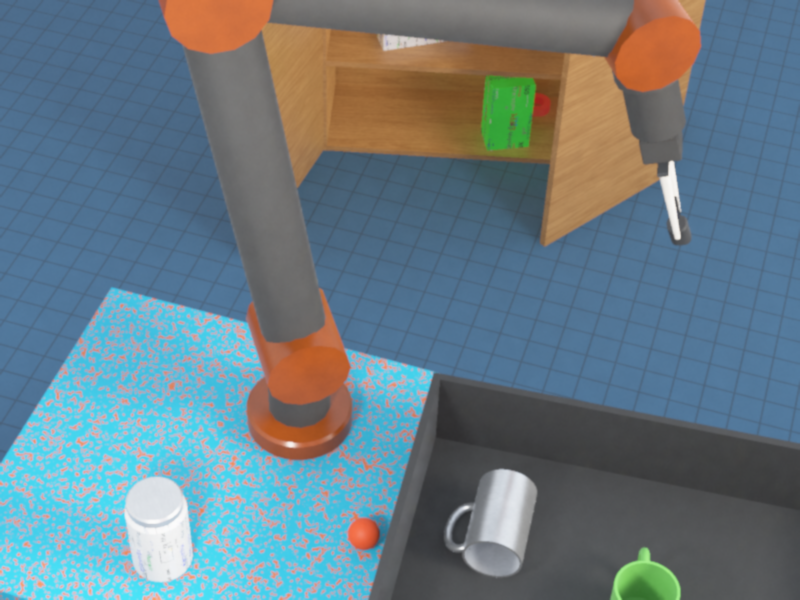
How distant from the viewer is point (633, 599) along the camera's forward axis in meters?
1.880

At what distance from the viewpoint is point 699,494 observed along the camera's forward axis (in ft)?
6.547

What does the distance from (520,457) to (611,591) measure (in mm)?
225

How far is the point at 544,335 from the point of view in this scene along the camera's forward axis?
3.026 m

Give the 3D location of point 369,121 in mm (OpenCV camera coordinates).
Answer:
(-67, -392, 3432)

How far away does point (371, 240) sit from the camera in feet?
10.475

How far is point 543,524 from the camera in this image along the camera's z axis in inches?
77.02

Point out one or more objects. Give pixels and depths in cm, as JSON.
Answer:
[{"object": "jar", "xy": [158, 529], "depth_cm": 180.7}, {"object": "mug", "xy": [496, 524], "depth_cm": 186.6}]

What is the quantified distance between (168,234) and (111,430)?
118.8 centimetres

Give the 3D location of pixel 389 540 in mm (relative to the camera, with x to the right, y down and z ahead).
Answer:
(-12, 276, 1792)

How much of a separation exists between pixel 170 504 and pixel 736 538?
2.305 ft

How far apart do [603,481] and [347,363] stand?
371 millimetres

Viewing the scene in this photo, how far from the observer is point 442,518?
195.8cm

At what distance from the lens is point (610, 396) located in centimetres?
292.5

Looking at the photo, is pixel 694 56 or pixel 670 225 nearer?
pixel 694 56

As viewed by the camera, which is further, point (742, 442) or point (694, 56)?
point (742, 442)

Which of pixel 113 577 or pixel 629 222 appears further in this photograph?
pixel 629 222

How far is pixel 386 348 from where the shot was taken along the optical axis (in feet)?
9.813
